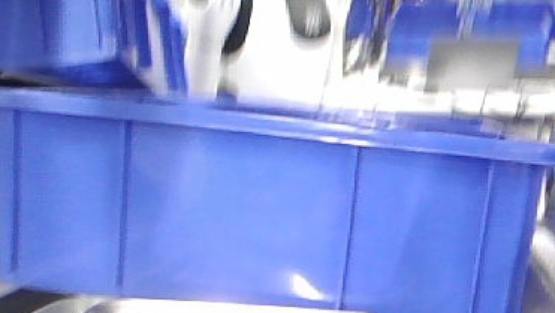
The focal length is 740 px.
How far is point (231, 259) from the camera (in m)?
0.602
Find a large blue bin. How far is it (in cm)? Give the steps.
Pixel: (130, 198)
Edge pixels: (243, 300), (269, 114)
Size in pixels = √((269 − 243)² + (300 − 114)²) = 188 px
Real size ≈ 15.3 cm
Depth = focal length × real size ÷ size in pixels = 740 × 15.3 ÷ 188 = 60.2 cm
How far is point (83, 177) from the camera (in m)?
0.611
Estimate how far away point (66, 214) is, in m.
0.622
